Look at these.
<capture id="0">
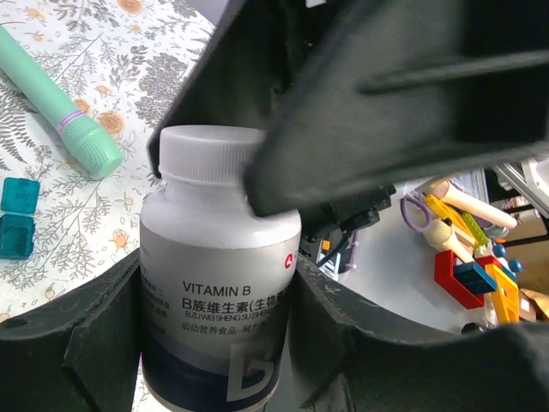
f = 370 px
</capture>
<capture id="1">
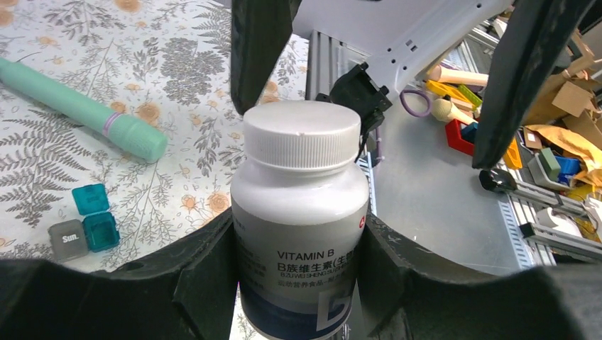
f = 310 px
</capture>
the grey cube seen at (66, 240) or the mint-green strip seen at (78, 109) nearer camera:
the grey cube
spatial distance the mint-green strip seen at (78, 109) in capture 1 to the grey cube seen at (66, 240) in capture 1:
16.7 cm
